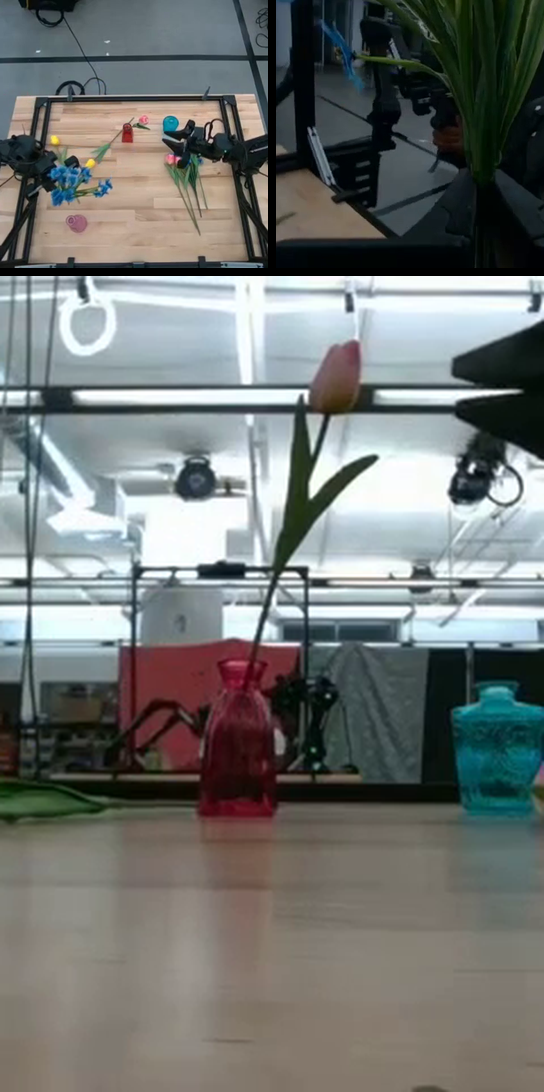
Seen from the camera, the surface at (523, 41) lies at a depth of 7.5 cm.
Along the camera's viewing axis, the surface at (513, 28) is 7.3 cm out.
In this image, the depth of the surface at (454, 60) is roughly 8.4 cm.
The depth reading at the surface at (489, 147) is 8.4 cm.
